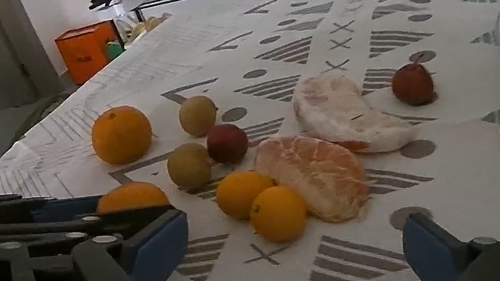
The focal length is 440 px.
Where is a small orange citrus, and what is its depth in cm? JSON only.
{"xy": [279, 211], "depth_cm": 18.9}
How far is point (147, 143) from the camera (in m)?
0.290
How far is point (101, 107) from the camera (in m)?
0.368
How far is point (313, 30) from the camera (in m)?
0.360
